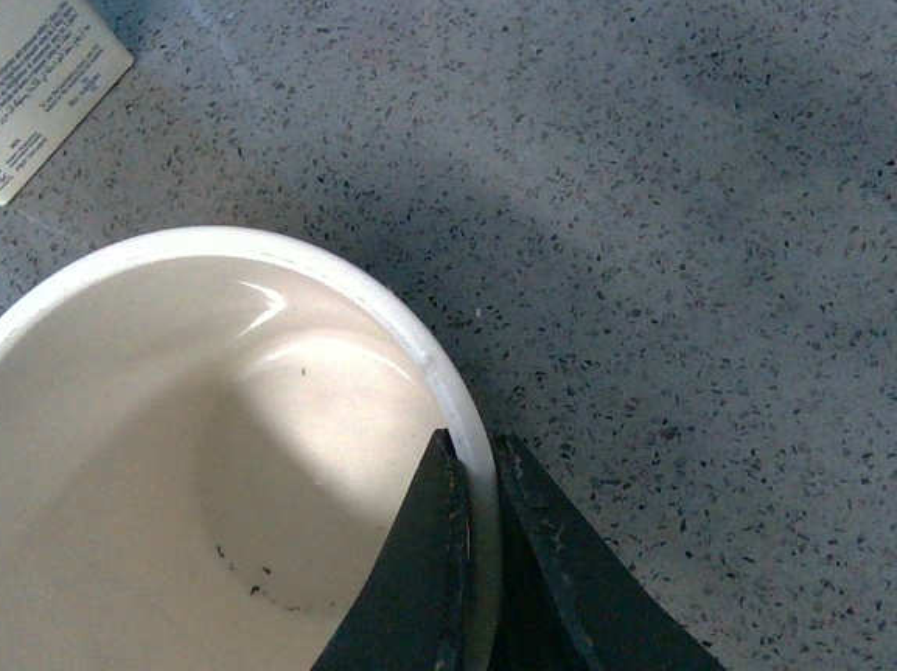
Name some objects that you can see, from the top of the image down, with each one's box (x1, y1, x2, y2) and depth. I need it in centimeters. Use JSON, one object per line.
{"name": "black plastic part", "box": [312, 430, 469, 671], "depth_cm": 6.3}
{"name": "black plastic part", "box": [490, 436, 723, 671], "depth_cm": 6.4}

